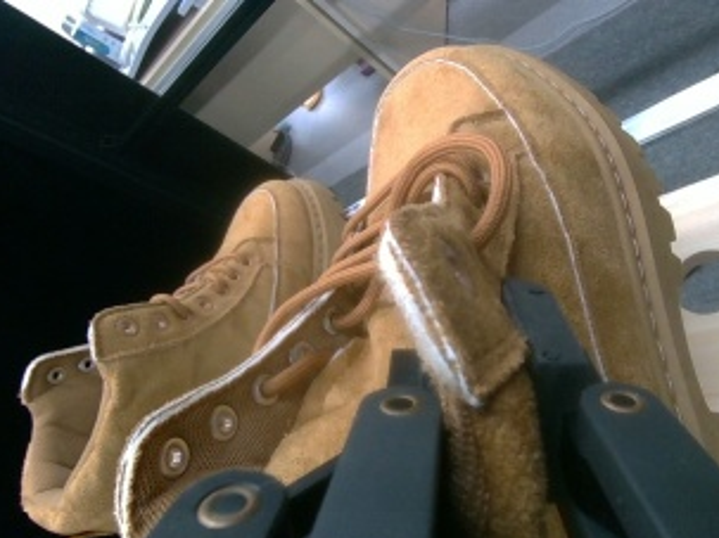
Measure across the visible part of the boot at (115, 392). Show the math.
Actual span ~ 24.9 cm
Opposite edges: (24, 507), (284, 183)
Span in the image = sqrt((284 - 24)**2 + (507 - 183)**2) = 415 px
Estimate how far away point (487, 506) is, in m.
0.073
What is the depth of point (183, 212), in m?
1.435
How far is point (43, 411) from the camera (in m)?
0.284
